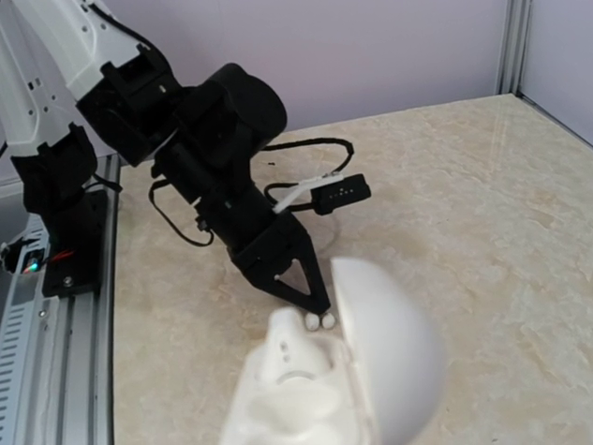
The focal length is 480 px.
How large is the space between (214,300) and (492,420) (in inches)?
11.40

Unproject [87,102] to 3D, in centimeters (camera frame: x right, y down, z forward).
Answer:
(-17.7, -10.2, 38.0)

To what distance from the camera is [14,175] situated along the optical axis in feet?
2.37

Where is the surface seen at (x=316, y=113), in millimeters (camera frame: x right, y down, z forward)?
(34, -188, 816)

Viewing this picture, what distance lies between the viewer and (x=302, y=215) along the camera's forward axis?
59.0cm

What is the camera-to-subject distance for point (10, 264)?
1.823 ft

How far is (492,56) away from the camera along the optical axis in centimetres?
84.3

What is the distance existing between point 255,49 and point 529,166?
1.466 feet

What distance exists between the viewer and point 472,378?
0.39 metres

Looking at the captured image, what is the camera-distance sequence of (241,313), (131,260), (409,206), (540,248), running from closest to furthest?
(241,313) → (540,248) → (131,260) → (409,206)

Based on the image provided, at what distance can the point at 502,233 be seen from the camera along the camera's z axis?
533mm

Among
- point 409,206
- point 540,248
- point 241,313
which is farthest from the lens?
point 409,206

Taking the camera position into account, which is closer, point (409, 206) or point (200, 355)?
point (200, 355)

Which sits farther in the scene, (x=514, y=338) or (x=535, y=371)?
(x=514, y=338)

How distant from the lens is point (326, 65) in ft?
2.52

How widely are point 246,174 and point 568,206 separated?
1.385 ft

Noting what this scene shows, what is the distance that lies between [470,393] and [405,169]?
35.2 centimetres

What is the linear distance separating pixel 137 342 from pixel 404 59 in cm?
63.4

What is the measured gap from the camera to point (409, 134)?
733 millimetres

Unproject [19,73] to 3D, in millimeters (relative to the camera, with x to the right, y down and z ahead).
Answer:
(-275, -148, 423)

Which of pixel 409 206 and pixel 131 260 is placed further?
pixel 409 206

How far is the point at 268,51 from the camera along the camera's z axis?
2.381 feet

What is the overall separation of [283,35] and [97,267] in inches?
17.57
